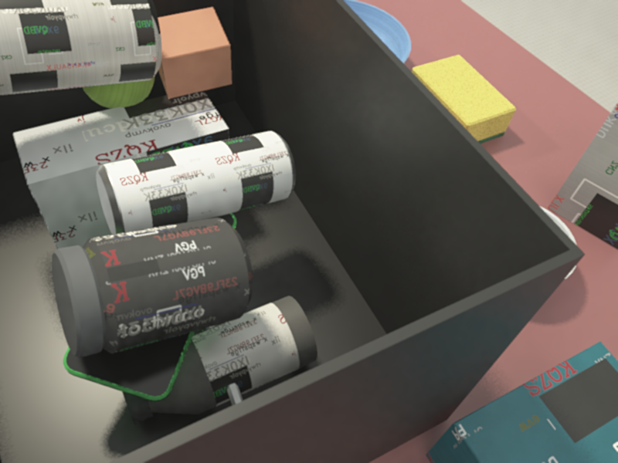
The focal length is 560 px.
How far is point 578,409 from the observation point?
0.361m

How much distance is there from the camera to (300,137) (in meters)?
0.485

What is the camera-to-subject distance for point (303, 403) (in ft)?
0.708

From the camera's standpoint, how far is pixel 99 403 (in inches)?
15.94

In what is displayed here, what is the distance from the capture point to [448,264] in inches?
13.43

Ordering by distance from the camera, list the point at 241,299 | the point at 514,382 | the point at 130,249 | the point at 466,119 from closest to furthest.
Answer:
the point at 130,249 < the point at 241,299 < the point at 514,382 < the point at 466,119

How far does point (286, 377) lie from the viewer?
1.407ft

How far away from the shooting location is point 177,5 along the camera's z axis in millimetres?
501

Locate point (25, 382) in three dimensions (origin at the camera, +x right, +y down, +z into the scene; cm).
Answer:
(-20.9, 11.1, 41.0)

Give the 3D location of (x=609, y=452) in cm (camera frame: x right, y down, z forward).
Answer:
(18.6, 13.7, 34.6)

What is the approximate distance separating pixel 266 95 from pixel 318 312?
212 mm

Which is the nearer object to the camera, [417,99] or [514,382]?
[417,99]

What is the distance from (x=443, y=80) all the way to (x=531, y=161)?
129 mm

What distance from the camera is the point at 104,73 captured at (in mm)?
384

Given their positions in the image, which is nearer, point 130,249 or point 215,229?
point 130,249

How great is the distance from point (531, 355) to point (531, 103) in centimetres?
33.6

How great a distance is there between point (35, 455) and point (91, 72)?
0.264 metres

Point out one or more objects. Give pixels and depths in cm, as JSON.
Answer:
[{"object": "bottle", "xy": [235, 359], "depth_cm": 38.1}, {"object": "block", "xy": [194, 52], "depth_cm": 44.0}, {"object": "jar", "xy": [151, 285], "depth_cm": 30.7}, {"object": "sponge", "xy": [467, 96], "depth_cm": 59.8}]
